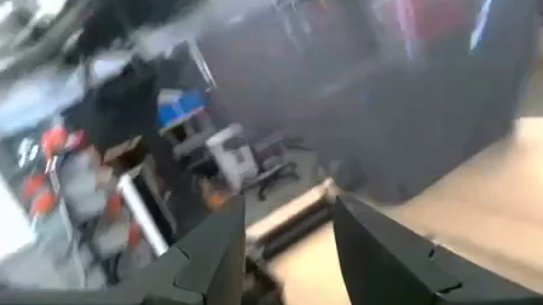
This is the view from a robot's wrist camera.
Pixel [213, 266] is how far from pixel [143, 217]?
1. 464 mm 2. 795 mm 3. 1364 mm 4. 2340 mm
4
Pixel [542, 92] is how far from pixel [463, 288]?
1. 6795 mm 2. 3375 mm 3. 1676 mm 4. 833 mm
2
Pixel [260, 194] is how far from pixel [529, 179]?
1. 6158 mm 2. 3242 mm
2
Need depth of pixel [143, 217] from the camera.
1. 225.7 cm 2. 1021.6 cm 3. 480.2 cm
1
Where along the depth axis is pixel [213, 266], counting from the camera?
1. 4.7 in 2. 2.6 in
2
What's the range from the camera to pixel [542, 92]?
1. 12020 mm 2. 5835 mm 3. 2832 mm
3
